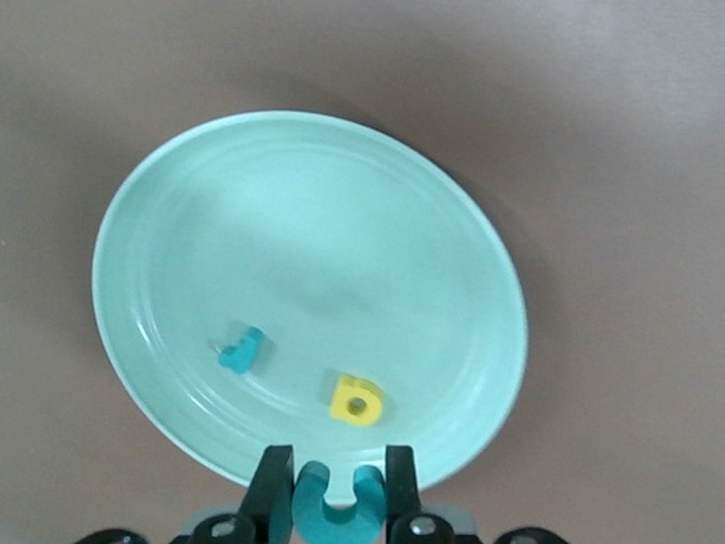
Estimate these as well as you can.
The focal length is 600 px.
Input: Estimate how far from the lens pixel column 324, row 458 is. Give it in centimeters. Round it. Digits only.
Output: 31
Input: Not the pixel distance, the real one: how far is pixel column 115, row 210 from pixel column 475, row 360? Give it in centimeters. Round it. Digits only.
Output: 17
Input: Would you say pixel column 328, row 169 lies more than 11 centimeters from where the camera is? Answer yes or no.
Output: Yes
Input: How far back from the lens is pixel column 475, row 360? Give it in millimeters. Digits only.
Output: 273
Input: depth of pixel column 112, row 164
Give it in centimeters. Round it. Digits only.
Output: 28
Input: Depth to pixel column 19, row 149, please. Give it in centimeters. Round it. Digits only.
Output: 28
